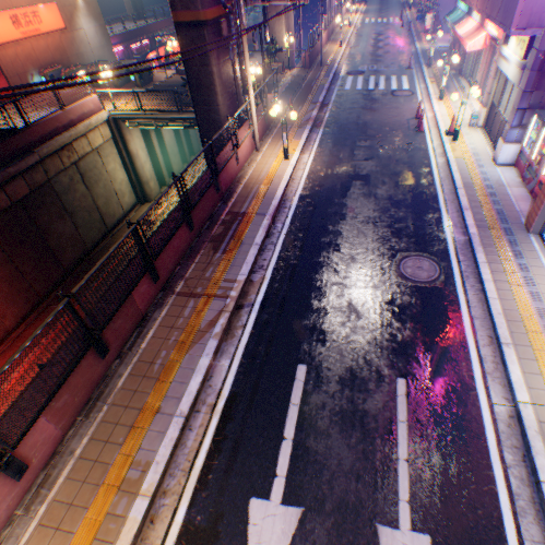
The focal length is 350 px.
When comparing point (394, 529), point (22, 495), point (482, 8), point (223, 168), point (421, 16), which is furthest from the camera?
point (421, 16)

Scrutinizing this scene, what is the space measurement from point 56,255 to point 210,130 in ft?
34.6

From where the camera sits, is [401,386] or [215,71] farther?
[215,71]

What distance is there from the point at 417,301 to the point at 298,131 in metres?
12.0

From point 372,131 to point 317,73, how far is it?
1148cm

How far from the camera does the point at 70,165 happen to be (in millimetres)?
19610

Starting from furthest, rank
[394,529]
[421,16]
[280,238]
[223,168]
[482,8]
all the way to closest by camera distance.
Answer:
[421,16], [482,8], [223,168], [280,238], [394,529]

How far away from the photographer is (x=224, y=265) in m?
10.2

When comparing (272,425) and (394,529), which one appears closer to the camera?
(394,529)

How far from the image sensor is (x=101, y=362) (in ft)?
24.9

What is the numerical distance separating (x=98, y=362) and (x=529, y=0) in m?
15.3

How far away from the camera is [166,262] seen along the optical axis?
9.74m

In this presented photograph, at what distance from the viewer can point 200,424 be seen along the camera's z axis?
6.93 m

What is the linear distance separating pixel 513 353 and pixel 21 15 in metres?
33.9

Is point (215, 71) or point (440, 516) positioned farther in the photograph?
point (215, 71)

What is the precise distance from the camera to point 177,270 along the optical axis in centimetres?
1018

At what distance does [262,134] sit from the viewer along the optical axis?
17128mm

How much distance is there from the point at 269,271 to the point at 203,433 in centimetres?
476

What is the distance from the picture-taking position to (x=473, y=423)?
634 cm

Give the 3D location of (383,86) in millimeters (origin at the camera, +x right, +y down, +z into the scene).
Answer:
(7411, -12224, 22824)

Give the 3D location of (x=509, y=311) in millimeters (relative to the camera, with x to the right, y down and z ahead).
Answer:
(5615, 934, 7918)

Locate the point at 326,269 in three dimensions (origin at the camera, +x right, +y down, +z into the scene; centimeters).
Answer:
(157, -9, 999)

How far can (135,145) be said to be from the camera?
77.0 feet
